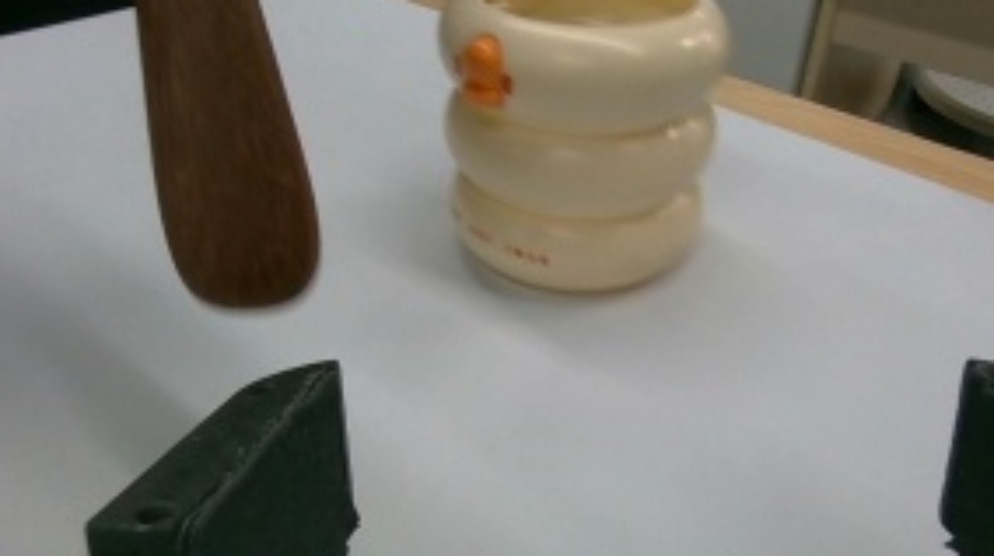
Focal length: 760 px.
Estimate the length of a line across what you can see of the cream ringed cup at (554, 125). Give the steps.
Physical size ≈ 9.5 cm
Edge pixels: (446, 125), (712, 125)
Apparent size = 712 − 446 = 266 px
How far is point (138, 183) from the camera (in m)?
0.34
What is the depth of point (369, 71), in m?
0.45
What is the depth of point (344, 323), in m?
0.28
